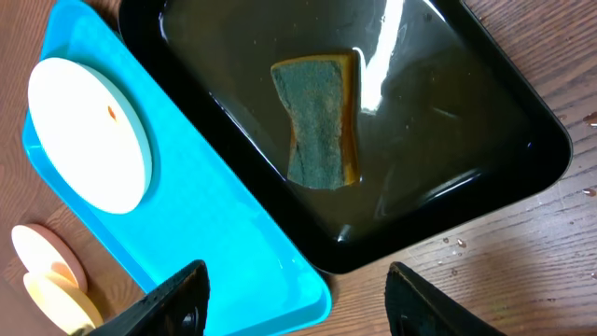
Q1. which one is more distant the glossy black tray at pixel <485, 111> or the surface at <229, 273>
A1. The surface at <229, 273>

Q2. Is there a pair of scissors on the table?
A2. No, there are no scissors.

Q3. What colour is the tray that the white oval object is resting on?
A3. That tray is bright blue.

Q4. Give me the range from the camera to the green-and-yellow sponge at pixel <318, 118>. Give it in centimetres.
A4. About 21.1cm

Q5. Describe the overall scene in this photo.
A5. Two trays sit on a wooden surface, a black one holding a sponge and a blue one with a white oval object on it. Pink and pale yellow round items are partly visible at the left, and dark gripper fingers show at the bottom edge. A few droplets are scattered on the wood.

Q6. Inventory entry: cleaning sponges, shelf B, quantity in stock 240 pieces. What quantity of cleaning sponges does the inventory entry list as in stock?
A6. The entry lists 240 pieces in stock.

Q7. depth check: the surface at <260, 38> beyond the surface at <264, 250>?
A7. No

